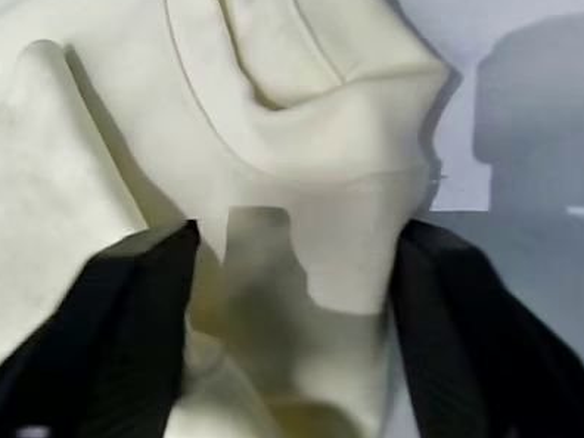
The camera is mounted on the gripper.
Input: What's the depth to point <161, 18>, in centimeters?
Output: The depth is 12.5 cm.
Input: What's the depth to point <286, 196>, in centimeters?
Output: The depth is 9.9 cm.
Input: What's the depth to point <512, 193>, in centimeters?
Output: The depth is 9.4 cm.
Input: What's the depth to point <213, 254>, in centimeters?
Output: The depth is 10.7 cm.
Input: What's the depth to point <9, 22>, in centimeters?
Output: The depth is 15.1 cm.
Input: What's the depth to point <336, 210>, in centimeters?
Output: The depth is 8.8 cm.
